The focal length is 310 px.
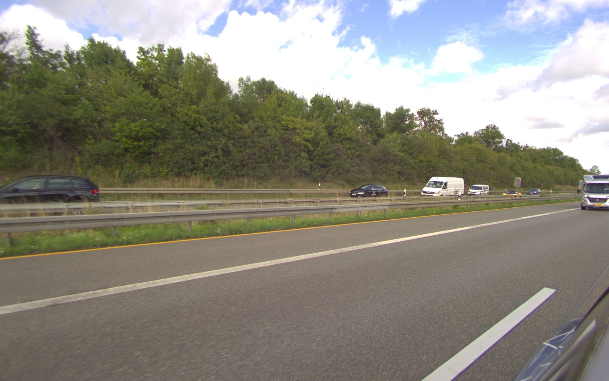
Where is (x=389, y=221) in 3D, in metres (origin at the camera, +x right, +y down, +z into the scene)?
(3.82, 1.43, 13.53)

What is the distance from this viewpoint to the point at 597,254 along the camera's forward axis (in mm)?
7141

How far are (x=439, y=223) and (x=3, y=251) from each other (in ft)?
44.8

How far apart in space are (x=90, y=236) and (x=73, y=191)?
6349 millimetres

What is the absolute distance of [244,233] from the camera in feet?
31.7

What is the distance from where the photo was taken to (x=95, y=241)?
7583 mm

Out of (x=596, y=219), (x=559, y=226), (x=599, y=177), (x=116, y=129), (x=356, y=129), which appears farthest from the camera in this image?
(x=356, y=129)

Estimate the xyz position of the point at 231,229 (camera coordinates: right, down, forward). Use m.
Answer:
(-2.17, 1.30, 9.93)

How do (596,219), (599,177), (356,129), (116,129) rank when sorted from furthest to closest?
(356,129) > (599,177) > (116,129) > (596,219)

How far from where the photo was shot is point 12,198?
38.4 feet

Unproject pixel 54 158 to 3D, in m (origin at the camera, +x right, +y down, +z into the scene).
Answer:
(-16.29, -1.80, 20.85)

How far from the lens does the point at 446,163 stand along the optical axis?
5804cm

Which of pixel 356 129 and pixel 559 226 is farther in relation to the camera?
pixel 356 129

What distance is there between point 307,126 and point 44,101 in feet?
77.1

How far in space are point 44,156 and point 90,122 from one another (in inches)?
171

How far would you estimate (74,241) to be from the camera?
7.29 m

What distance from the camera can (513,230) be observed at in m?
11.2

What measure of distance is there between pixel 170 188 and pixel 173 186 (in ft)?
6.41

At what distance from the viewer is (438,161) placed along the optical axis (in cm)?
5355

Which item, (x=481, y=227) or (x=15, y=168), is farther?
(x=15, y=168)

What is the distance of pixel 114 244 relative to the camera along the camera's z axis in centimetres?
772

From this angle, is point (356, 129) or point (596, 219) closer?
point (596, 219)

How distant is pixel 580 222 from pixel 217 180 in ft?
75.8
